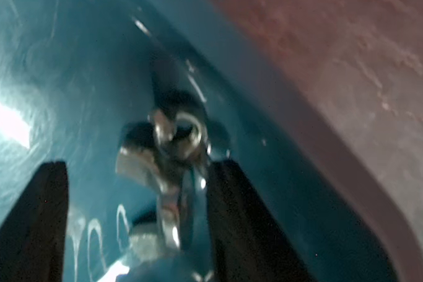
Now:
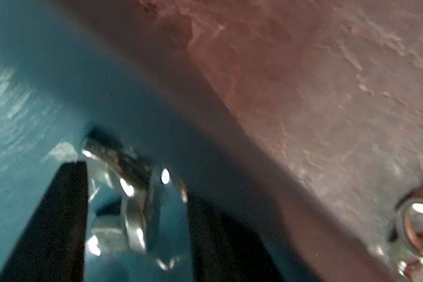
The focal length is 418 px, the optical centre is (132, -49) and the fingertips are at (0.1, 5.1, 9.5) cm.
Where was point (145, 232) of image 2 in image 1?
[179, 237]
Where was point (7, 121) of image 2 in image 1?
[55, 119]
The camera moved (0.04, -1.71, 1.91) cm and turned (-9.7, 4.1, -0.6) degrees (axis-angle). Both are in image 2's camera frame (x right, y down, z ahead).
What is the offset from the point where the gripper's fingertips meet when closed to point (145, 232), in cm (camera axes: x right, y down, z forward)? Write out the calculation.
Match in image 1: (179, 237)
Lens distortion: small
With the camera's turn undone = (179, 237) rotated by (9.7, -4.1, 0.6) degrees = (144, 142)
Parallax in y = 142 - 232 = -90 px
Pixels from centre = 142 - (-49) = 191 px
Depth = (focal length * move down - pixels from centre * move ahead) / parallax = (418 * (-1.71) - 191 * 1.91) / (-90) = (-714.78 - 364.81) / (-90) = -1079.59 / (-90) = 12.0 cm
Right of the camera ~ 0.4 cm
Down from the camera ~ 7.5 cm
Offset = (right, down, depth) - fingertips = (0.4, 7.5, 12.0) - (0.1, 5.1, 9.5) = (0.3, 2.4, 2.5) cm
Between the fingers? no
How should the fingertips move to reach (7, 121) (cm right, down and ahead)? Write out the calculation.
Match in image 1: (55, 119)
Lens distortion: small
With the camera's turn undone = (55, 119) rotated by (9.7, -4.1, 0.6) degrees = (27, 42)
Parallax in y = 42 - 121 = -79 px
Pixels from centre = 42 - (-49) = 91 px
Depth = (focal length * move down - pixels from centre * move ahead) / parallax = (418 * (-1.71) - 91 * 1.91) / (-79) = (-714.78 - 173.81) / (-79) = -888.59 / (-79) = 11.2 cm
Right of the camera ~ -3.4 cm
Down from the camera ~ 4.3 cm
Offset = (right, down, depth) - fingertips = (-3.4, 4.3, 11.2) - (0.1, 5.1, 9.5) = (-3.5, -0.8, 1.7) cm
Between the fingers? no
